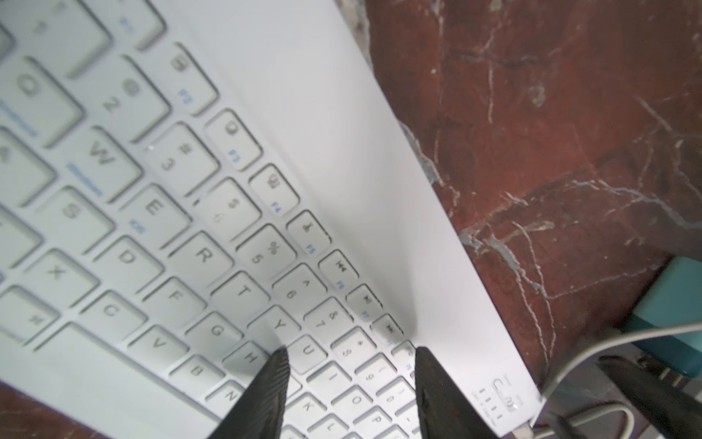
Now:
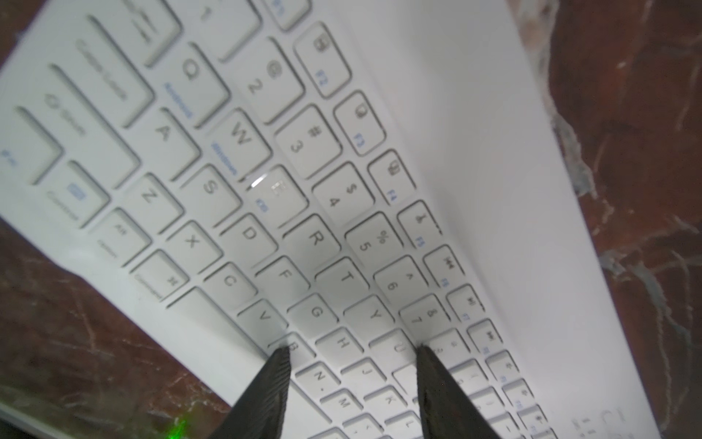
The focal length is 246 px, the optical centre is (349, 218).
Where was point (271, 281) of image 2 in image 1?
[163, 302]
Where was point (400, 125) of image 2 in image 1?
[273, 139]
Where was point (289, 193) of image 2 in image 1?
[168, 210]
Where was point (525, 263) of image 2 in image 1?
[405, 253]
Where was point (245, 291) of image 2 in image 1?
[134, 318]
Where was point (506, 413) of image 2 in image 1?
hidden
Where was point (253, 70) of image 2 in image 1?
[108, 88]
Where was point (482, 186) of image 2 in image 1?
[357, 190]
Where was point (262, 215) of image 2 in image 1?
[142, 235]
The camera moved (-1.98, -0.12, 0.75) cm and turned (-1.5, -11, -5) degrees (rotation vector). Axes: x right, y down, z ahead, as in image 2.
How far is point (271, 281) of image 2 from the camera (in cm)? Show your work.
In image 1: (163, 302)
Lens distortion: small
Without the rotation = (163, 302) rotated by (1.5, 11, 5) degrees = (224, 273)
Disparity in x = 224 - 271 = -47 px
Pixels from centre = 224 - 349 = -125 px
Depth = (focal length * move right - pixels from centre * move ahead) / disparity = (246 * (-1.98) - (-125) * 0.75) / (-47) = (-487.08 - (-93.75)) / (-47) = -393.33 / (-47) = 8.4 cm
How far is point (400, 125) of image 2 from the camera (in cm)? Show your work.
In image 1: (273, 139)
Lens distortion: small
Without the rotation = (273, 139) rotated by (1.5, 11, 5) degrees = (329, 131)
Disparity in x = 329 - 400 = -71 px
Pixels from centre = 329 - 349 = -20 px
Depth = (focal length * move right - pixels from centre * move ahead) / disparity = (246 * (-1.98) - (-20) * 0.75) / (-71) = (-487.08 - (-15)) / (-71) = -472.08 / (-71) = 6.6 cm
